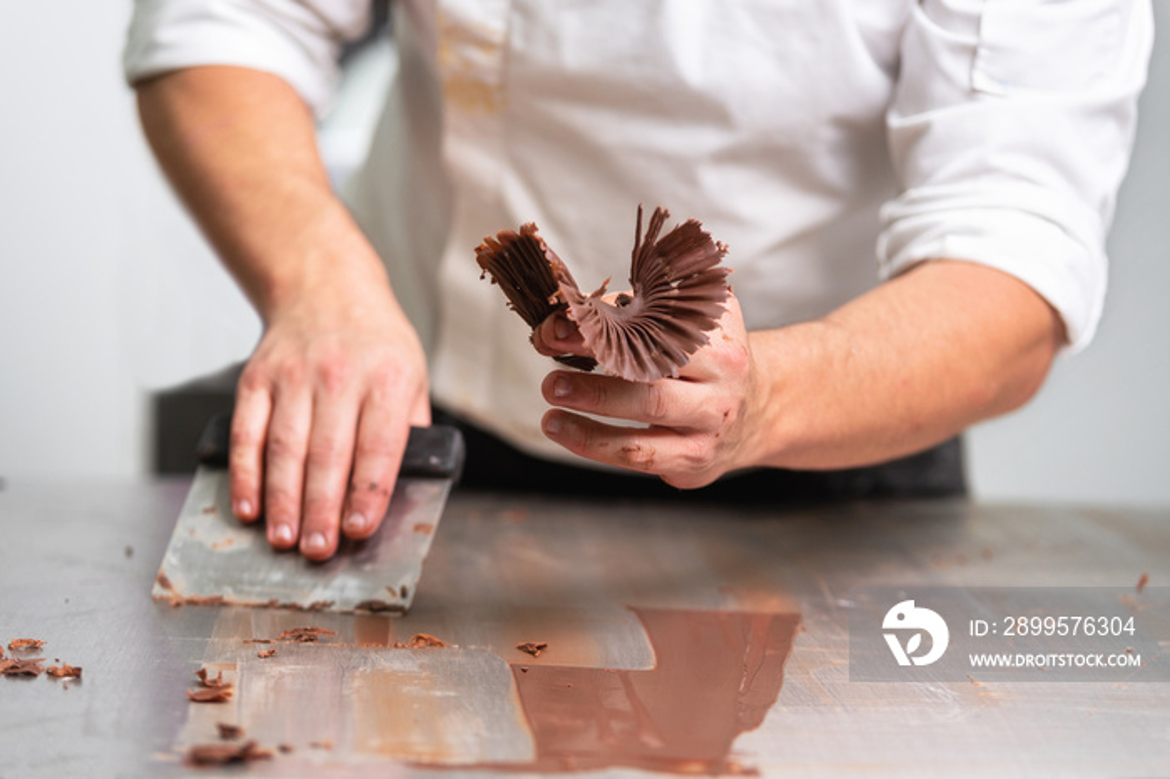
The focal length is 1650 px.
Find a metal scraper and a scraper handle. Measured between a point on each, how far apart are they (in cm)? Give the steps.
Metal scraper: pixel (289, 575), depth ≈ 106.2 cm
Scraper handle: pixel (417, 457), depth ≈ 111.7 cm
Difference in the image plane ≈ 10.6 cm
Depth difference = 111.7 - 106.2 = 5.5 cm
Distance = sqrt(difference in the image plane^2 + depth difference^2) = sqrt(10.6^2 + 5.5^2) = 11.9 cm
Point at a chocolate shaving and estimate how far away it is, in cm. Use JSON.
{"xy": [634, 316], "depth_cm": 89.4}
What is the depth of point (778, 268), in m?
1.28
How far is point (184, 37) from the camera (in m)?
1.27
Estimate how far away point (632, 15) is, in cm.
120.6
